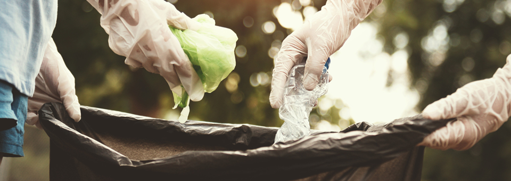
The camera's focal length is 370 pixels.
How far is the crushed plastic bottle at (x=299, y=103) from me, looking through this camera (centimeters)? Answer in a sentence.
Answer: The crushed plastic bottle at (x=299, y=103) sits 65.7 cm from the camera.
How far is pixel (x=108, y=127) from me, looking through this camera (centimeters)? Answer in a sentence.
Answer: Pixel (x=108, y=127) sits 67.2 cm from the camera.
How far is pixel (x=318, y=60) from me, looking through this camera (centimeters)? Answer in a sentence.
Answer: Pixel (x=318, y=60) sits 55.0 cm from the camera.
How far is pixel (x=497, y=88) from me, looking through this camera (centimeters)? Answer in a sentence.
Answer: Pixel (x=497, y=88) sits 39.5 cm from the camera.
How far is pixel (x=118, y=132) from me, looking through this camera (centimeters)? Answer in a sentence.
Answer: Pixel (x=118, y=132) sits 67.3 cm from the camera.
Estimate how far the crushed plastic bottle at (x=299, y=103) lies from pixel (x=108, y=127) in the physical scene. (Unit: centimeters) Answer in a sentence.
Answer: Pixel (x=108, y=127) and the crushed plastic bottle at (x=299, y=103) are 34.6 cm apart.
